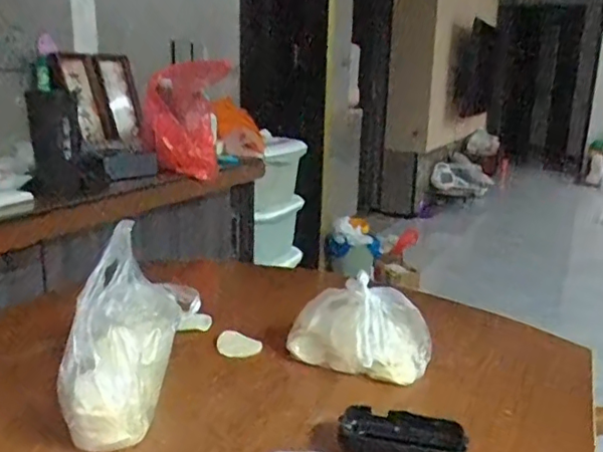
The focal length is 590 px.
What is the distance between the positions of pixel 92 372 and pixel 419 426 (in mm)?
299

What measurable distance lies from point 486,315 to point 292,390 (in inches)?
13.63

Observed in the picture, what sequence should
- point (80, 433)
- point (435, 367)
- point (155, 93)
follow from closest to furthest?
1. point (80, 433)
2. point (435, 367)
3. point (155, 93)

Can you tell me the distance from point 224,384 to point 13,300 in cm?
46.8

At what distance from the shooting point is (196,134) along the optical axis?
1328 mm

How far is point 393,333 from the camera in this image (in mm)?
676

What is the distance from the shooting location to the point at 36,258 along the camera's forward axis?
38.23 inches

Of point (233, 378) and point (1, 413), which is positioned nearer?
point (233, 378)

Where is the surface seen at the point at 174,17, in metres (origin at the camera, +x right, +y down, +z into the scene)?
(-0.364, -0.597, 1.683)

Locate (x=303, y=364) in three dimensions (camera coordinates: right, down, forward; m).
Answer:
(0.002, 0.162, 0.689)

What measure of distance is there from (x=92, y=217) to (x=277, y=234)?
3.104 feet

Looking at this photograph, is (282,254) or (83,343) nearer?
(83,343)

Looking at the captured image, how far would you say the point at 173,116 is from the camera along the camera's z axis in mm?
1304

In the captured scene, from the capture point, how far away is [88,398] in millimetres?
510

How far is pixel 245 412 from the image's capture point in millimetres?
601

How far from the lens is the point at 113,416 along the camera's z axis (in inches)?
20.01

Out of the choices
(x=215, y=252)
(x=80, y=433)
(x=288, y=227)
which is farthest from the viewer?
(x=288, y=227)

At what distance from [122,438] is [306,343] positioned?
0.822 feet

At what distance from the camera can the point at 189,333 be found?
2.452 feet

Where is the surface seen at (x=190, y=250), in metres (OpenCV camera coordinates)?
(-0.274, 0.061, 1.451)

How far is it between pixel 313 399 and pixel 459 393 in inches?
7.73

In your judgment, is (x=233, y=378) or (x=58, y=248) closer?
(x=233, y=378)

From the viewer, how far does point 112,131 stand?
148.0cm
